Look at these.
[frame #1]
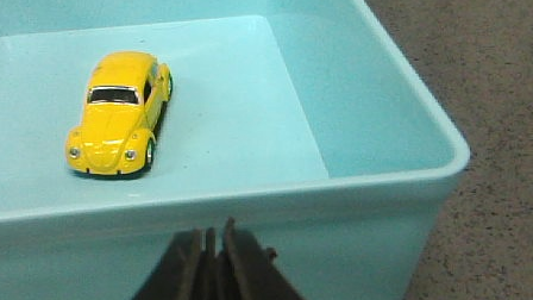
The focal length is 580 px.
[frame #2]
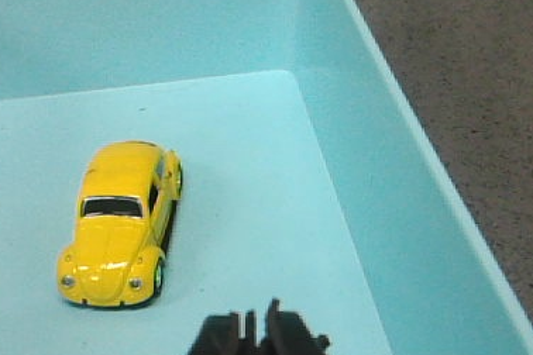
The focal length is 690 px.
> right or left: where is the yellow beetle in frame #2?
Left.
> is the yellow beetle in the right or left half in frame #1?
Left.
